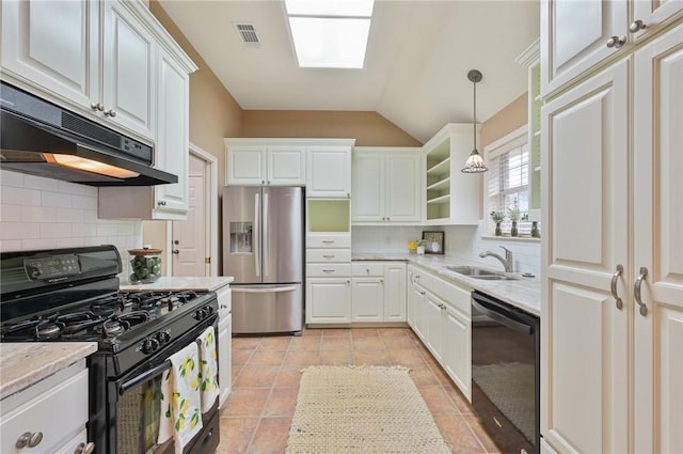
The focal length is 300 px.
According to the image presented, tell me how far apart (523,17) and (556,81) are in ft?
4.10

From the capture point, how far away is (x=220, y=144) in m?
3.49

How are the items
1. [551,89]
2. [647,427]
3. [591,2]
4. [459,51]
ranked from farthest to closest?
[459,51]
[551,89]
[591,2]
[647,427]

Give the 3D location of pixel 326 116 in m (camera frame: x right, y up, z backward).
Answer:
(-0.22, 1.60, -4.30)

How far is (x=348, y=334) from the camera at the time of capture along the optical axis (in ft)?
11.5

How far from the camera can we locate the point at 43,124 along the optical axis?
108 centimetres

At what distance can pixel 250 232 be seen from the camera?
344 cm

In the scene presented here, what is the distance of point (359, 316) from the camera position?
3650 millimetres

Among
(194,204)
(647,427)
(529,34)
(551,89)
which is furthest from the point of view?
(194,204)

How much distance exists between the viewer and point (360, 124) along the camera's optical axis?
4.32 metres

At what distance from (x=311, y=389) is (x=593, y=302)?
6.58 ft

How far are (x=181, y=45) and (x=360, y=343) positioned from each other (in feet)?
11.1

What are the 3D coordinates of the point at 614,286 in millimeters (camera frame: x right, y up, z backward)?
(801, -176, -870)

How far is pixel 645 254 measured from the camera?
80 centimetres

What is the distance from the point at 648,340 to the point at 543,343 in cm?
43

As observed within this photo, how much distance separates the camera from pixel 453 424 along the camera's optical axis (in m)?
1.92

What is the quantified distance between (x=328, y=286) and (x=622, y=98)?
3.13 metres

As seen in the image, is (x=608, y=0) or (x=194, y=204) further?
(x=194, y=204)

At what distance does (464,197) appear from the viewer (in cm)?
327

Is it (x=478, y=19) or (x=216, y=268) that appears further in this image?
(x=216, y=268)

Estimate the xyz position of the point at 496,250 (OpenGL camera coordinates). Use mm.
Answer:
(1500, -227, -2859)

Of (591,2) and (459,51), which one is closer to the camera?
(591,2)

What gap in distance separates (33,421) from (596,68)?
1.85 m
